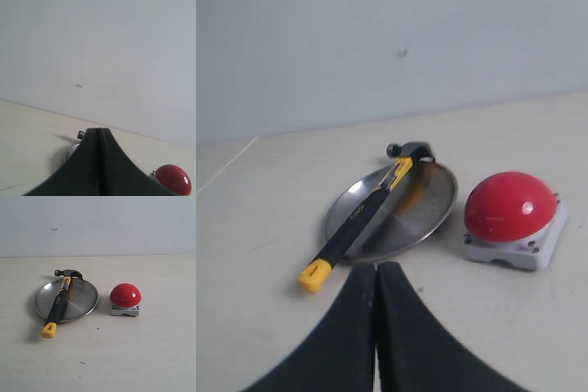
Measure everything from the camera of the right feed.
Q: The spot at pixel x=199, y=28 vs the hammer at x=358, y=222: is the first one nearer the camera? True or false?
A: False.
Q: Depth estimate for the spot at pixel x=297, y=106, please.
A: 91.8 cm.
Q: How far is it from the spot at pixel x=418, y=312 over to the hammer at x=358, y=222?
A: 44.1 cm.
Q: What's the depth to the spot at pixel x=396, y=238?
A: 52.3 cm.
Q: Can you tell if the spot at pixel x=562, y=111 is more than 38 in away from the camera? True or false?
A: False.
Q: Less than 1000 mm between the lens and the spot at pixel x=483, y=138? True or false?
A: True.
